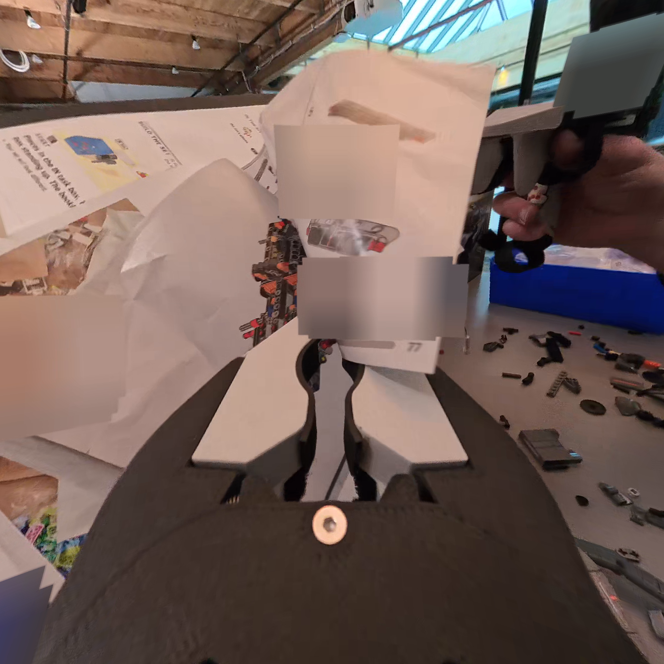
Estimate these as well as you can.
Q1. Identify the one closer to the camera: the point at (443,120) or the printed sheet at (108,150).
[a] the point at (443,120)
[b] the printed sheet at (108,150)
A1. [a]

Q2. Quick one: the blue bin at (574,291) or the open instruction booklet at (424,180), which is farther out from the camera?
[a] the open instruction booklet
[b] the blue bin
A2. [b]

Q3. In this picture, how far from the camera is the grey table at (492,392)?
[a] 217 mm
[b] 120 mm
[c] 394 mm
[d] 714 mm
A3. [c]

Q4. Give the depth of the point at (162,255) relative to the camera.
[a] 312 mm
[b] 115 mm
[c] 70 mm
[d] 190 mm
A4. [d]

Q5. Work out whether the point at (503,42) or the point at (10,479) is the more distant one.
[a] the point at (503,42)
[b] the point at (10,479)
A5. [a]

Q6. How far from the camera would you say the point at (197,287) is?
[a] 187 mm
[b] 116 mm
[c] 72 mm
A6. [a]

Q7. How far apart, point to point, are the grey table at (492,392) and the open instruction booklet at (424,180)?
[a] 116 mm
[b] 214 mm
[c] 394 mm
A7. [c]

